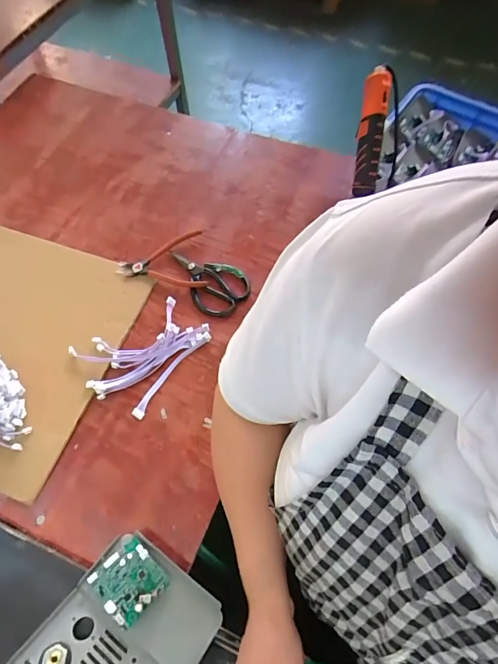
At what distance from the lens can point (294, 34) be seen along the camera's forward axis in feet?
6.955

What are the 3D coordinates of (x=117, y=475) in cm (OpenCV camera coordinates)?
(-18.1, 19.8, 55.8)

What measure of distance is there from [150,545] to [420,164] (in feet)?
3.408

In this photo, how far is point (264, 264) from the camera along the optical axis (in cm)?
68.8

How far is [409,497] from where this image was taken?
0.689ft

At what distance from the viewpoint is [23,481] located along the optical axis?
21.57 inches

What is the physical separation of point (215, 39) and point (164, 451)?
234.1 cm

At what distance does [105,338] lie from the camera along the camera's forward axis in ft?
2.089

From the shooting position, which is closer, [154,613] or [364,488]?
[364,488]

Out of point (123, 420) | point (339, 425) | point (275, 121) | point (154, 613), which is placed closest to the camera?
point (339, 425)

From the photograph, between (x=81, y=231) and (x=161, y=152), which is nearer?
(x=81, y=231)

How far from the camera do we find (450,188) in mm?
198

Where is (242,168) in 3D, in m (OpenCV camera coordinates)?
(-0.012, -0.324, 0.802)

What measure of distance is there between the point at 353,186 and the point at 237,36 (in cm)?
199.0

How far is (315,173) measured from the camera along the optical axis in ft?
2.491

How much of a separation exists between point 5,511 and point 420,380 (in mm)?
589

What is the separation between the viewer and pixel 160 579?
46.9 centimetres

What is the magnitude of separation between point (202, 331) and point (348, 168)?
16.26 inches

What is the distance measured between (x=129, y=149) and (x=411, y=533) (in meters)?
0.846

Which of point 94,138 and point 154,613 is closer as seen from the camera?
point 154,613

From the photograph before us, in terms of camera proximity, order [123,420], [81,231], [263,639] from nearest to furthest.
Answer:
[263,639] < [123,420] < [81,231]

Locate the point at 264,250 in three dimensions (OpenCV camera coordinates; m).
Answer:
(0.027, -0.141, 0.696)

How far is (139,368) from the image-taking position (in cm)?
61.0
